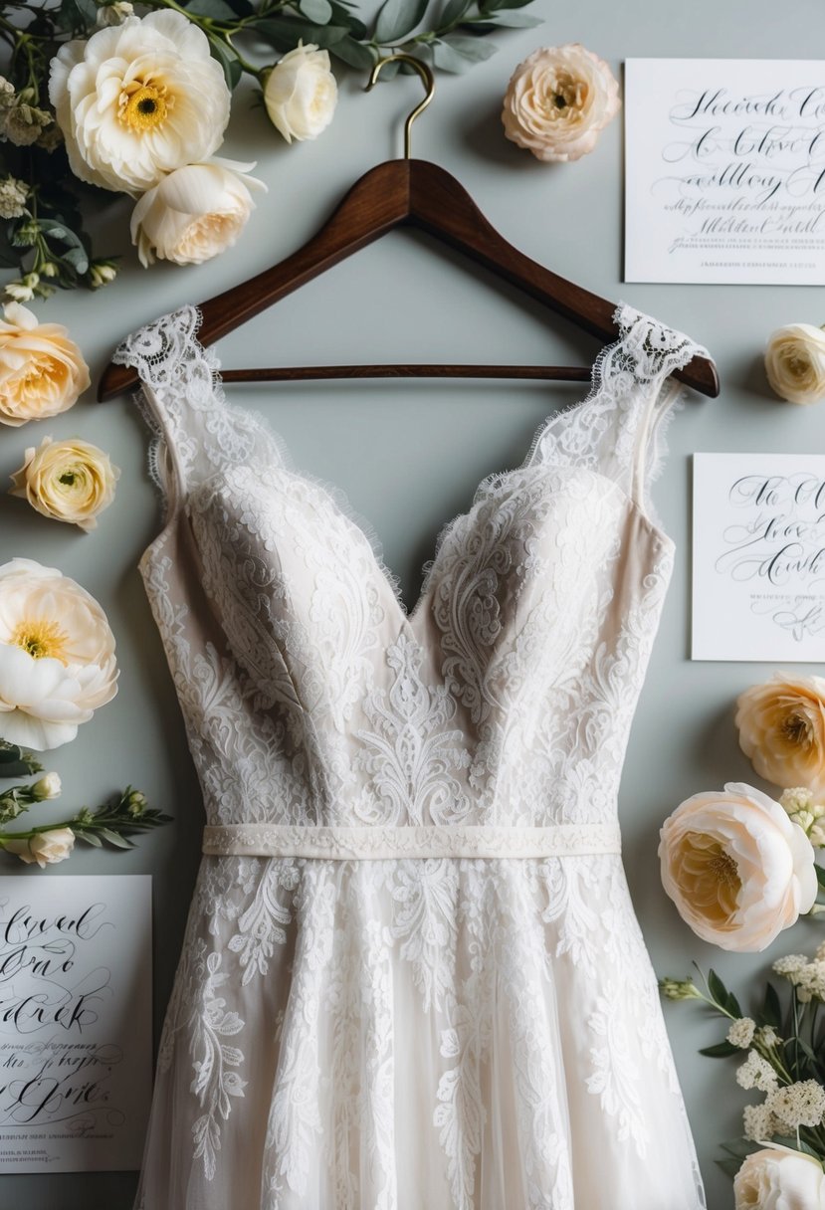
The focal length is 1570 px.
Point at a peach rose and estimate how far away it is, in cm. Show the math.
Location: (736, 867)
Edge pixels: (694, 795), (776, 934)
Apparent span = sqrt((776 - 694)^2 + (934 - 795)^2) = 161 px
Real span: about 11.0 cm
Depth = focal length * real span / apparent span = 1570 * 11.0 / 161 = 107.3 cm
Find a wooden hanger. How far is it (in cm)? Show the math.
Location: (437, 218)
Edge pixels: (112, 363), (713, 363)
Apparent span = 713 - 112 = 601 px
Real span: about 43.0 cm
Depth = focal length * real span / apparent span = 1570 * 43.0 / 601 = 112.3 cm
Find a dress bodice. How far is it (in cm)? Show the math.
Location: (428, 671)
Edge pixels: (152, 608), (656, 612)
Apparent span = sqrt((656 - 152)^2 + (612 - 608)^2) = 504 px
Real span: about 34.3 cm
Depth = focal length * real span / apparent span = 1570 * 34.3 / 504 = 106.8 cm
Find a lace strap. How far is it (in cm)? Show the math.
Location: (622, 405)
Edge pixels: (590, 466), (666, 325)
Apparent span = sqrt((666 - 590)^2 + (466 - 325)^2) = 160 px
Real span: about 11.3 cm
Depth = focal length * real span / apparent span = 1570 * 11.3 / 160 = 110.9 cm
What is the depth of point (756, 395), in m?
1.157
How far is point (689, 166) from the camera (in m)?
1.160
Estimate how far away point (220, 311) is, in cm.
113.1
